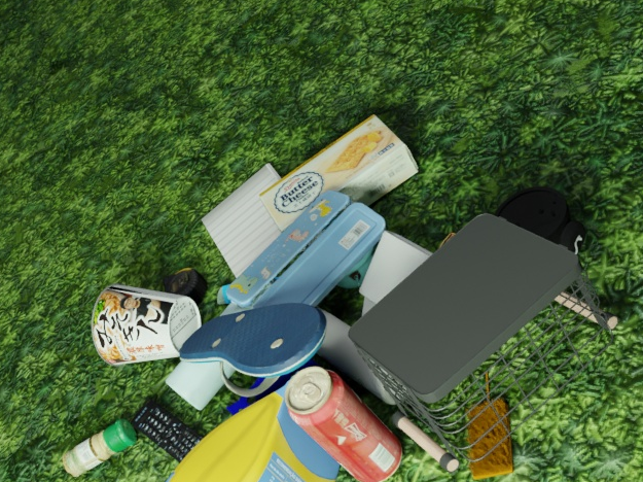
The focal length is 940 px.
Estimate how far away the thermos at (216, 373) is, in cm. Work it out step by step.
Edges: (193, 274), (193, 407)
Real size across the view ≈ 18.1 cm
Size in pixels = 407 − 274 = 133 px
Distance = focal length × real size / size in pixels = 940 × 18.1 / 133 = 127.9 cm
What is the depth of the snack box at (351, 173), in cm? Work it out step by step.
Edges: (278, 226), (401, 140)
Real size across the view ≈ 21.4 cm
Size in pixels = √((401 − 278)² + (226 − 140)²) = 150 px
Distance = focal length × real size / size in pixels = 940 × 21.4 / 150 = 134.1 cm
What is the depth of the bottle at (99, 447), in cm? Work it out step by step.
Edges: (64, 469), (133, 427)
Real size across the view ≈ 11.5 cm
Size in pixels = √((133 − 64)² + (469 − 427)²) = 81 px
Distance = focal length × real size / size in pixels = 940 × 11.5 / 81 = 133.5 cm
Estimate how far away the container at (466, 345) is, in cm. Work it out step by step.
Edges: (566, 248), (411, 419)
Real size across the view ≈ 24.3 cm
Size in pixels = √((566 − 411)² + (419 − 248)²) = 231 px
Distance = focal length × real size / size in pixels = 940 × 24.3 / 231 = 98.9 cm
